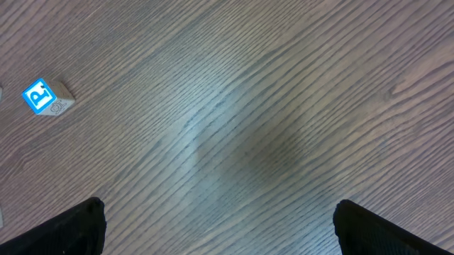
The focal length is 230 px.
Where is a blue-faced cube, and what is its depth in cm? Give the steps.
Location: (47, 96)
Edge pixels: (33, 109), (63, 85)
Apparent span = sqrt((63 - 33)**2 + (109 - 85)**2) = 38 px
True span ~ 4.1 cm
Distance = focal length * true span / apparent span = 230 * 4.1 / 38 = 24.8 cm
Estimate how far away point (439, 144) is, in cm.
25.6
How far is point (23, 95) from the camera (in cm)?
24.9
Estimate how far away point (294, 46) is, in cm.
26.2
